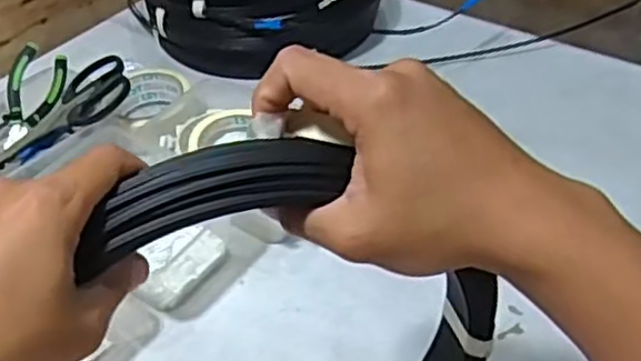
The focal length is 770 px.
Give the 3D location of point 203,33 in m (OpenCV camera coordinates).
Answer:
(-0.131, -0.162, 0.839)

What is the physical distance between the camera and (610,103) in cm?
82.6

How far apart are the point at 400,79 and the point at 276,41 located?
0.500 m

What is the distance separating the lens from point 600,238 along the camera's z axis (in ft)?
1.051

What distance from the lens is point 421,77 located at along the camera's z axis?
0.337m

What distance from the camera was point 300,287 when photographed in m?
0.650

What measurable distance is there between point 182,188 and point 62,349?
8.8 centimetres

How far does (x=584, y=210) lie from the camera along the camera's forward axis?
13.10 inches

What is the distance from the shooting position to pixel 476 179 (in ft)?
1.060

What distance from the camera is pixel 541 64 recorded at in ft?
2.861

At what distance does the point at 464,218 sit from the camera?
32.3 cm

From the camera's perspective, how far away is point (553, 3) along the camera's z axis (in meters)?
1.552

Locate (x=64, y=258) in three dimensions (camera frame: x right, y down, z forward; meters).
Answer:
(-0.101, 0.031, 0.289)

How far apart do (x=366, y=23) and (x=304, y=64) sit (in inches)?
23.20

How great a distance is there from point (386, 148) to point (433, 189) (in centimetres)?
2.5

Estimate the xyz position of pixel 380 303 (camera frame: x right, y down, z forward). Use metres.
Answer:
(0.045, 0.098, 0.622)
